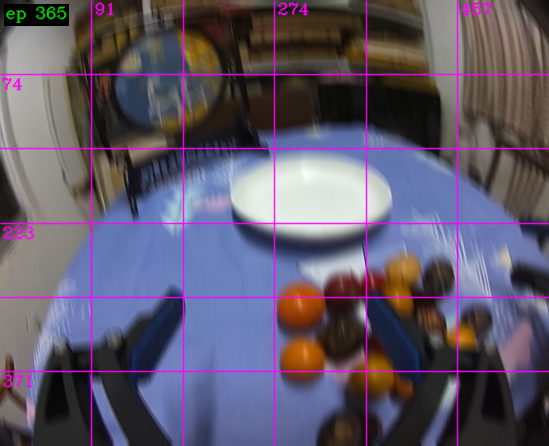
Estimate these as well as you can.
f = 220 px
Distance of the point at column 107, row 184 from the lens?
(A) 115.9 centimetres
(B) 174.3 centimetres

(A) 115.9 centimetres

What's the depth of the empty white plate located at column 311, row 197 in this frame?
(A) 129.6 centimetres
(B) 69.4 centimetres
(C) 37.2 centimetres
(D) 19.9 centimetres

(C) 37.2 centimetres

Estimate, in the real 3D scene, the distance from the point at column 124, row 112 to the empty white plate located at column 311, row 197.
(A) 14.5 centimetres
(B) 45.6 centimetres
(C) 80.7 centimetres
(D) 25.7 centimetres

(B) 45.6 centimetres

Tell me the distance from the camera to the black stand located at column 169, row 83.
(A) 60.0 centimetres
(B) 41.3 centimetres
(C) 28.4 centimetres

(B) 41.3 centimetres

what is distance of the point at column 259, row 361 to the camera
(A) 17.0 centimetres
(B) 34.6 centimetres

(A) 17.0 centimetres

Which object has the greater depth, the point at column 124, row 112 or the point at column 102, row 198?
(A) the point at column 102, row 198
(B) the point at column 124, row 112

(A) the point at column 102, row 198

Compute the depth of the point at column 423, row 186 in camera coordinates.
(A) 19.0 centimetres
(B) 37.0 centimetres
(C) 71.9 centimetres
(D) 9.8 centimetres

(B) 37.0 centimetres

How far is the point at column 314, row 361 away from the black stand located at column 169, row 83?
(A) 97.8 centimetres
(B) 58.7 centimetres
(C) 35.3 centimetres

(B) 58.7 centimetres

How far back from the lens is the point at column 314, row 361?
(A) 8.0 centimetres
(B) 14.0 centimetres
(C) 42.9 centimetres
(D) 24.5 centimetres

(B) 14.0 centimetres

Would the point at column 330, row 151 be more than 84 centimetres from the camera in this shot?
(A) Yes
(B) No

(B) No

